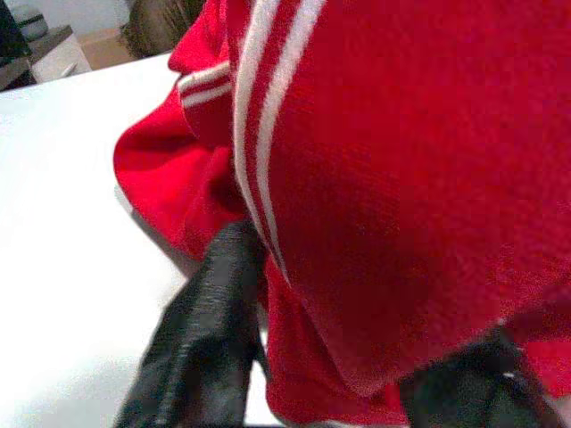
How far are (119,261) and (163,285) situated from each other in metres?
0.039

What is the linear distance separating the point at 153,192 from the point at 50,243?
0.259ft

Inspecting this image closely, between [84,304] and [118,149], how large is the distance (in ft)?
0.298

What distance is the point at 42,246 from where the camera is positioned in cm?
22.5

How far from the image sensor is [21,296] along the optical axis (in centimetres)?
19.4

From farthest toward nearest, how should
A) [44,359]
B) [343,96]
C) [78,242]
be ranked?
[78,242]
[44,359]
[343,96]

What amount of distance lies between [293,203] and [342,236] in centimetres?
1.0

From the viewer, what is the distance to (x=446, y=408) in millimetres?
64

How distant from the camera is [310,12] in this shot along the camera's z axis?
5.2cm

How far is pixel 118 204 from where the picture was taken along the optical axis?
0.244 m

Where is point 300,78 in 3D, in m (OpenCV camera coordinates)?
(0.002, -0.021, 0.055)

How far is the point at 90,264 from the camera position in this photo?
0.203 meters

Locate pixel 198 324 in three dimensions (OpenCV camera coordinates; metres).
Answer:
(-0.015, 0.018, 0.060)

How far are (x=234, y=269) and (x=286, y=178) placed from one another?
0.90 inches

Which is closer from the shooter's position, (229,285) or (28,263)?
(229,285)

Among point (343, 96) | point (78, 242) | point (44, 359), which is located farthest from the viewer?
point (78, 242)

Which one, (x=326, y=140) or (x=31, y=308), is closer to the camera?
(x=326, y=140)

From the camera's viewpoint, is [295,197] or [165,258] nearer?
[295,197]

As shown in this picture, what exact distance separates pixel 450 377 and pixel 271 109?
0.057 meters

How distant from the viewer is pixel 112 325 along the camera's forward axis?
168 millimetres

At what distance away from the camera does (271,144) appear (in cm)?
6.1

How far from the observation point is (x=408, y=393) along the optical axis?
70 millimetres

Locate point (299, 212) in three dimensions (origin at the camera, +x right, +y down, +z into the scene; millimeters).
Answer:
(2, -1, 61)
